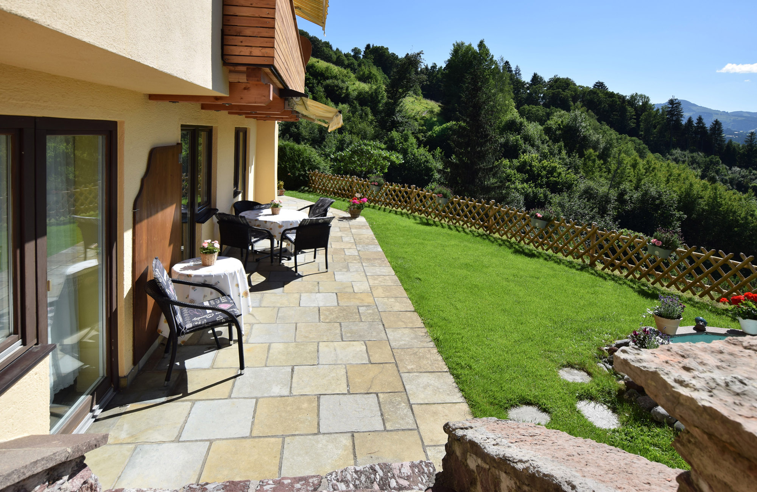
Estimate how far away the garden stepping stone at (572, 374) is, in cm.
460.5
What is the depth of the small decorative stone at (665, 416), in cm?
379.1
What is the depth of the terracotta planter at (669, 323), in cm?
553.1
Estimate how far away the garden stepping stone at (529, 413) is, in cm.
382.4
